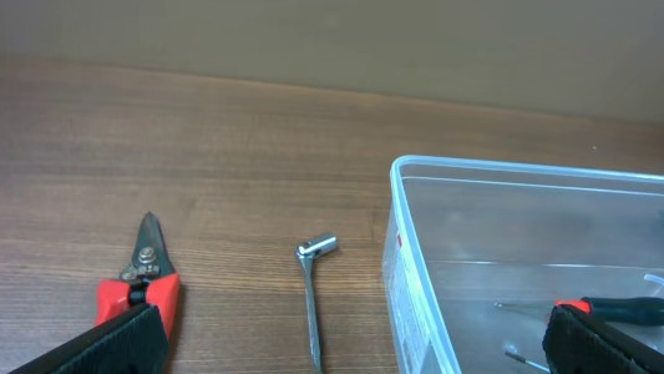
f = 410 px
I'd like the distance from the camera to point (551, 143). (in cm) Somewhere near 55.2 cm.
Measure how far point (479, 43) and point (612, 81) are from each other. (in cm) Straight line: 24.1 cm.
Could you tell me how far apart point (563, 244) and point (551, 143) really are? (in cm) About 26.5 cm apart.
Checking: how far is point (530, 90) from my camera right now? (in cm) I'd estimate 61.9 cm.
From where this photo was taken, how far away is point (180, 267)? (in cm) It's about 31.2 cm away.
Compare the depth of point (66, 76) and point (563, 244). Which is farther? It's point (66, 76).
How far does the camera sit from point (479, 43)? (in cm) Estimated at 57.3 cm.
